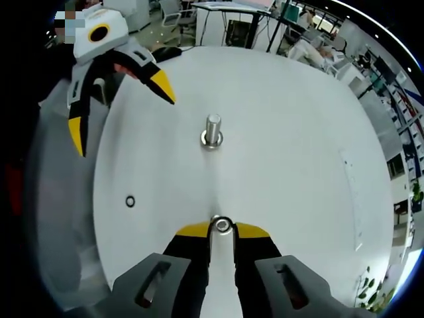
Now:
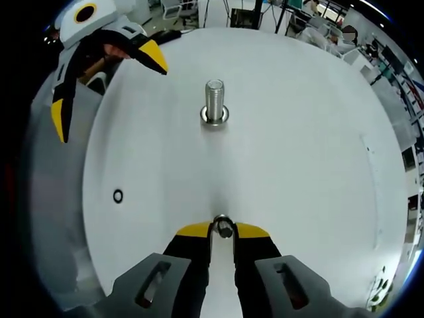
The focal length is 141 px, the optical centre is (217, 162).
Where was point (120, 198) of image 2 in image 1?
[132, 203]
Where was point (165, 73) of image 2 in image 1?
[173, 103]
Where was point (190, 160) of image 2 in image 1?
[191, 174]
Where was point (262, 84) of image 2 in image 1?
[251, 108]
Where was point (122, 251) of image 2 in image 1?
[131, 248]
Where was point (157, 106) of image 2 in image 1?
[162, 126]
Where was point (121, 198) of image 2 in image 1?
[133, 203]
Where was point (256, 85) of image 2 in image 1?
[247, 110]
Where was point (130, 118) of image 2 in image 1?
[138, 133]
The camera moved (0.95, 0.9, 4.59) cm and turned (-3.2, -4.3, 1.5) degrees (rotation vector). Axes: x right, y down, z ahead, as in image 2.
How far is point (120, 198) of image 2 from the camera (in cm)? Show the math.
Same point in image 1: (132, 203)
Lens distortion: too large to triangulate
Depth ≈ 14.8 cm
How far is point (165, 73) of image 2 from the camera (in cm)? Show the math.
Same point in image 1: (173, 103)
Lens distortion: too large to triangulate
Depth ≈ 12.2 cm
